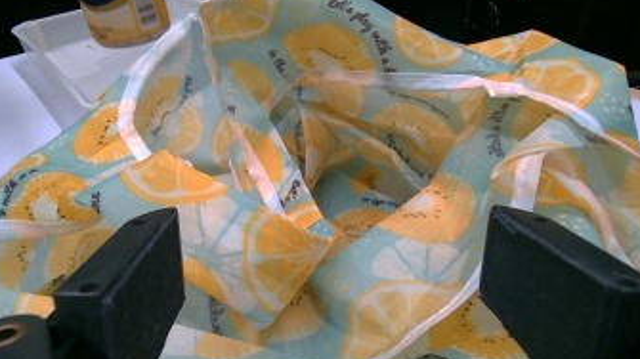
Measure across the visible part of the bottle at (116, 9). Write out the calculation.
Actual size ≈ 6.1 cm
Opposite edges: (83, 9), (167, 9)
Size in the image = 167 - 83 = 84 px
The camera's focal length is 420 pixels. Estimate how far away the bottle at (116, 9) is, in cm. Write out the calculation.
Distance = focal length × actual size / size in the image = 420 × 6.1 / 84 = 30.5 cm
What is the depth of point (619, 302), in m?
0.060
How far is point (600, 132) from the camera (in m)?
0.150
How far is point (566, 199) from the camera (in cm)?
15.2
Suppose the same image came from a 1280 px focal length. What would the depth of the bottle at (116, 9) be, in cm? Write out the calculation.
Distance = focal length × actual size / size in the image = 1280 × 6.1 / 84 = 93.0 cm
